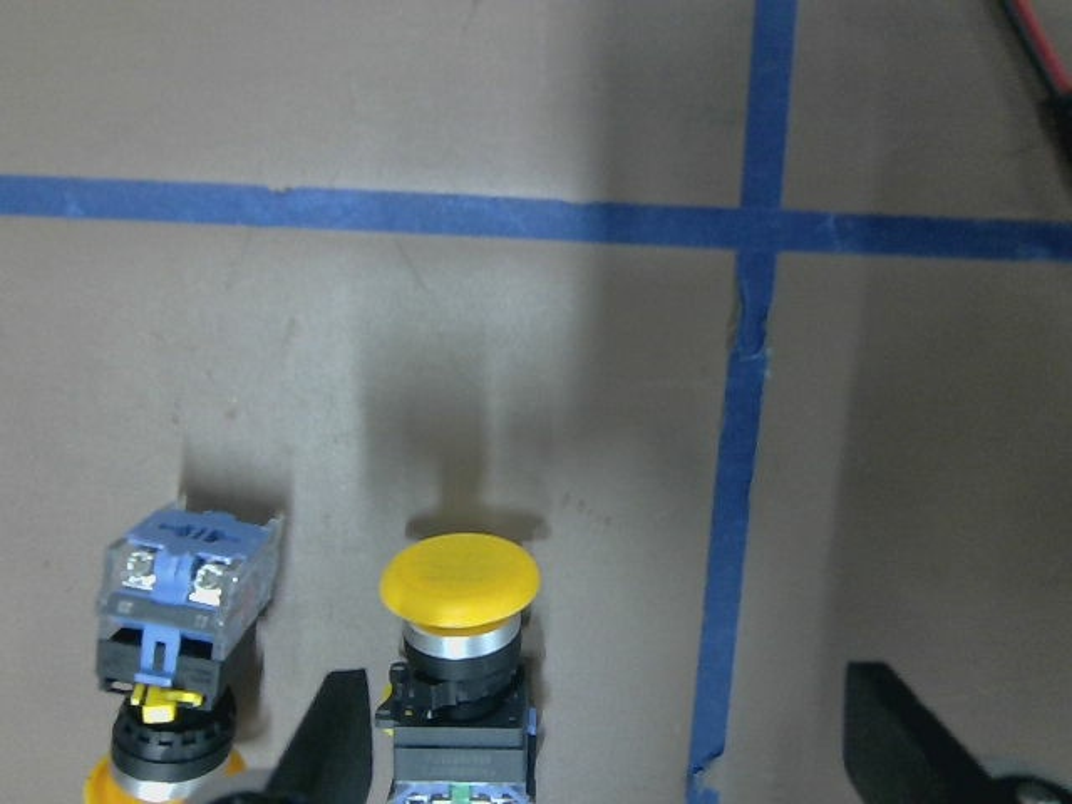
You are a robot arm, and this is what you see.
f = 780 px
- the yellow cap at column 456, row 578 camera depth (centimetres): 19
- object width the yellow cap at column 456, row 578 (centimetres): 4
